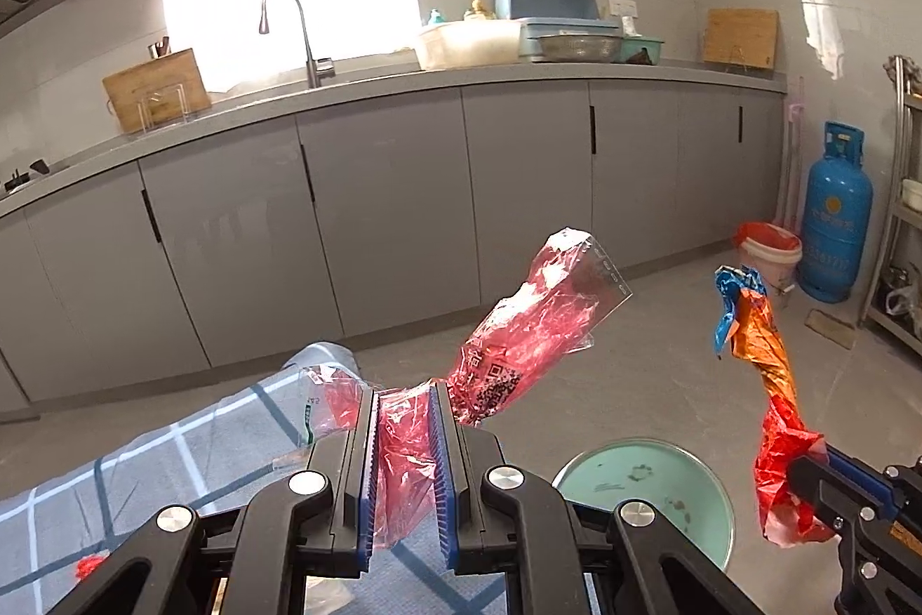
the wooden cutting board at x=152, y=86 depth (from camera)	119.1 centimetres
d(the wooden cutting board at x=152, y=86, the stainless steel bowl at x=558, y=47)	132.6 centimetres
